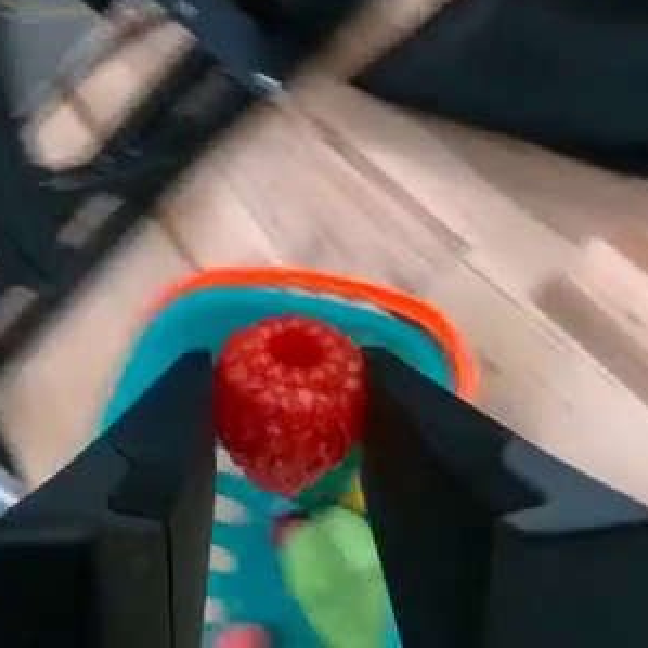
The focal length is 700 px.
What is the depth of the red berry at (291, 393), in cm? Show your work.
Real span ≈ 2.6 cm
Opposite edges: (291, 317), (291, 495)
Span in the image = 495 − 317 = 178 px
Distance = focal length × real span ÷ span in the image = 700 × 2.6 ÷ 178 = 10.2 cm
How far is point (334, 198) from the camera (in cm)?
42.2
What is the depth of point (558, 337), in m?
0.333
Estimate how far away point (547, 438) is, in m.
0.322
